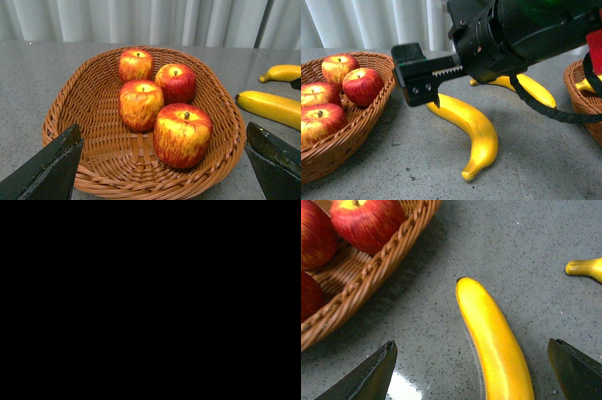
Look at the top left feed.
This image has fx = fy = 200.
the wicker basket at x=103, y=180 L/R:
Left
